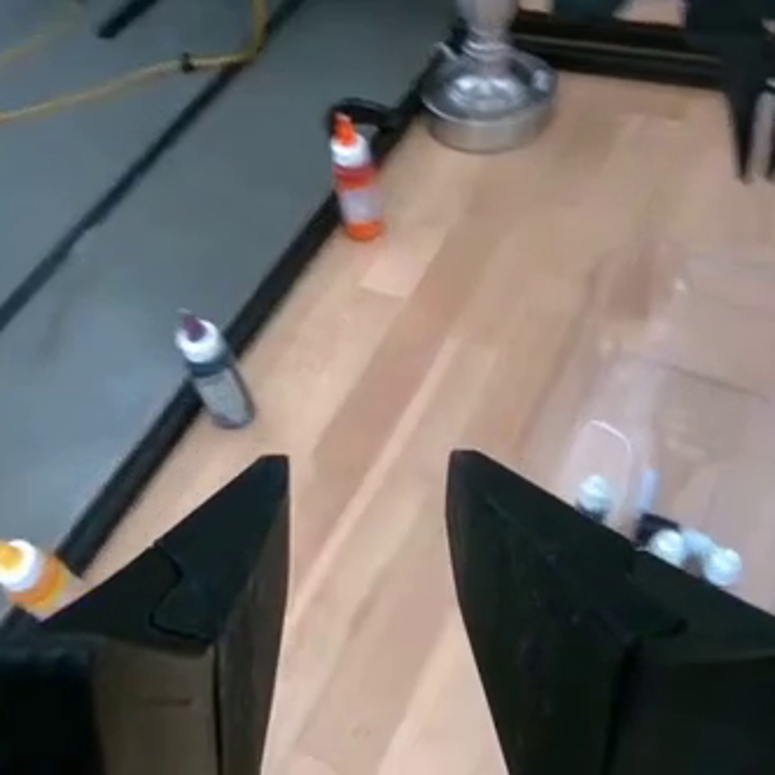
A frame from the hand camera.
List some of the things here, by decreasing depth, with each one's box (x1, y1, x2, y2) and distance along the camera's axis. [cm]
1. silver metal lamp base: [423, 49, 556, 154], 72.1 cm
2. orange bottle: [331, 114, 383, 240], 62.9 cm
3. small white-capped vial: [574, 474, 614, 521], 46.3 cm
4. small white-capped vial: [647, 530, 686, 567], 42.9 cm
5. small white-capped vial: [703, 546, 742, 588], 42.2 cm

